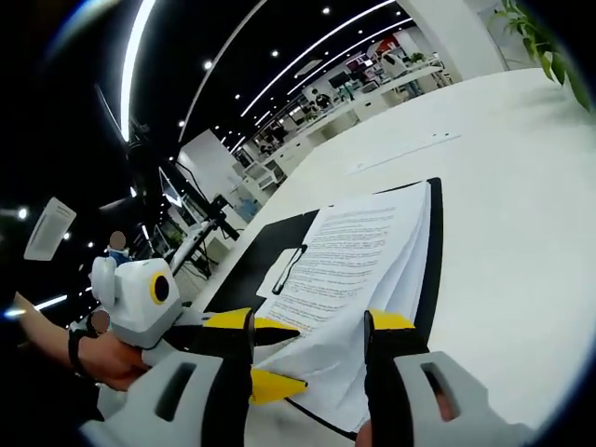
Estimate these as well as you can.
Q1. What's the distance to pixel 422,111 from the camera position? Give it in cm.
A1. Maybe 48.2 cm.

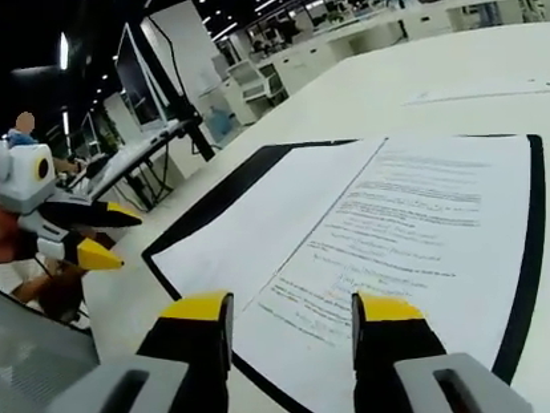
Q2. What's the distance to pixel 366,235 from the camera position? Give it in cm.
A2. Maybe 22.9 cm.

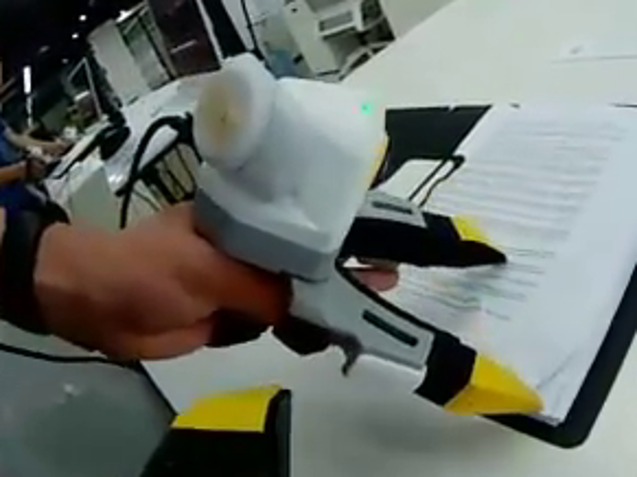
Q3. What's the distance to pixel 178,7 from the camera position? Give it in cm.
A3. Maybe 68.6 cm.

